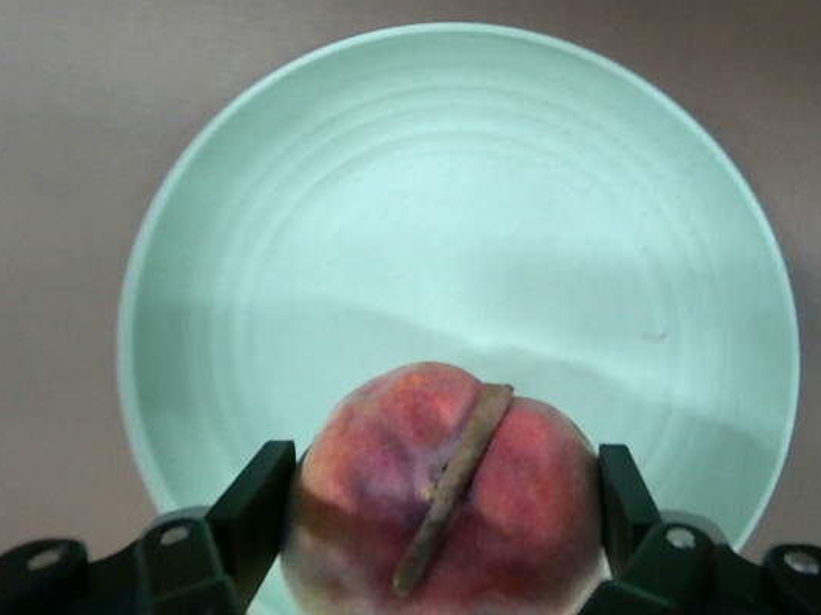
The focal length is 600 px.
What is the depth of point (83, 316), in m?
0.232
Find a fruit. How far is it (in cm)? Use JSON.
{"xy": [515, 549], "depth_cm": 11.7}
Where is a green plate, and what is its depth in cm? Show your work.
Pixel: (478, 198)
Endpoints: (132, 255), (791, 296)
Apparent size = √((791 - 132)² + (296 - 255)²) = 660 px
True size ≈ 21.7 cm
Depth = focal length × true size / apparent size = 600 × 21.7 / 660 = 19.7 cm
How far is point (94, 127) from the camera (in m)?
0.225
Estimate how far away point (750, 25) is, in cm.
20.7
